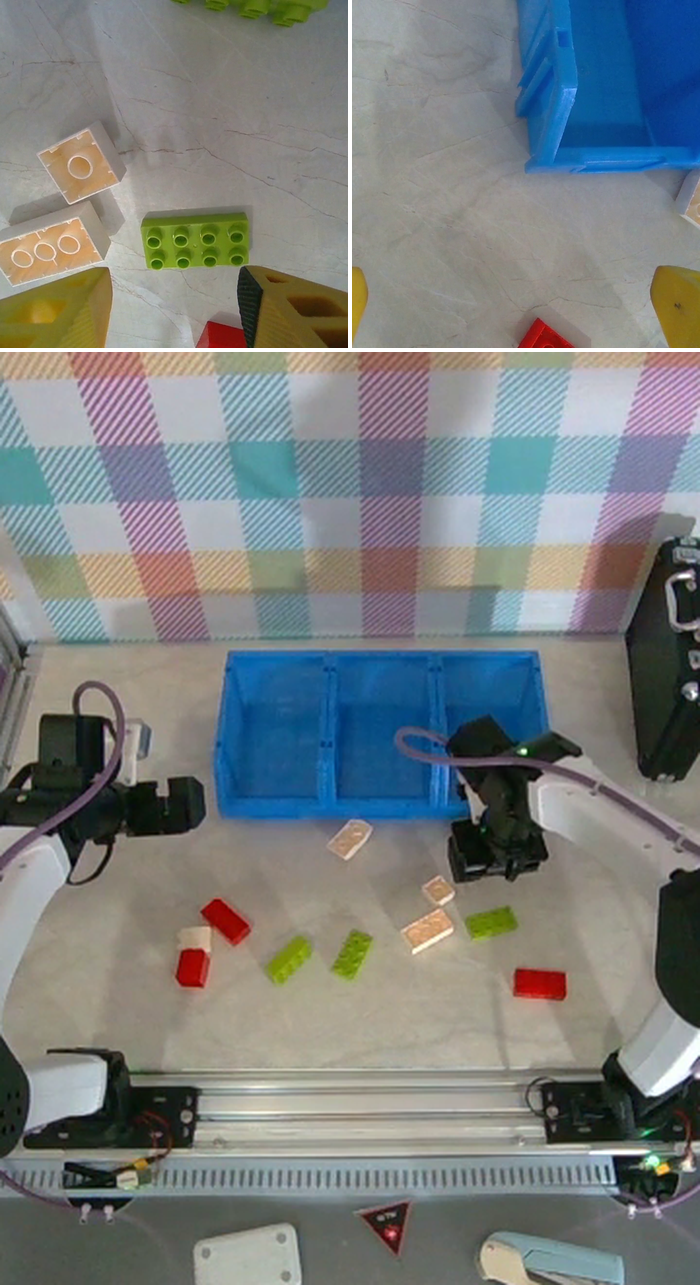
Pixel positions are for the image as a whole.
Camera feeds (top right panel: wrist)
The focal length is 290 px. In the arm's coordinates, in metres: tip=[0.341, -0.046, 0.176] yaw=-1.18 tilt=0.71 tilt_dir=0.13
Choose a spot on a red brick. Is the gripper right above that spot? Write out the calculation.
Red brick: at (546, 335)
Going straight down, the gripper lands at: (467, 258)
Offset right in the image ≈ 0.063 m
Offset up in the image ≈ -0.062 m
Image right, in the arm's axes = (cos(yaw), sin(yaw)) = (cos(-1.18), sin(-1.18)) = (0.381, -0.925)
Image up, in the arm's axes = (-sin(yaw), cos(yaw)) = (0.925, 0.381)
Move = offset right · image right + offset up · image up = 0.063 · (0.381, -0.925) + (-0.062) · (0.925, 0.381) = (-0.033, -0.082) m
Target = tip + move = (0.341, -0.046) + (-0.033, -0.082) = (0.308, -0.128) m
Distance to move = √((-0.033)² + (-0.082)²) = 0.088 m
Lined up (within 0.02 m)? 0.088 ≥ 0.02, so no
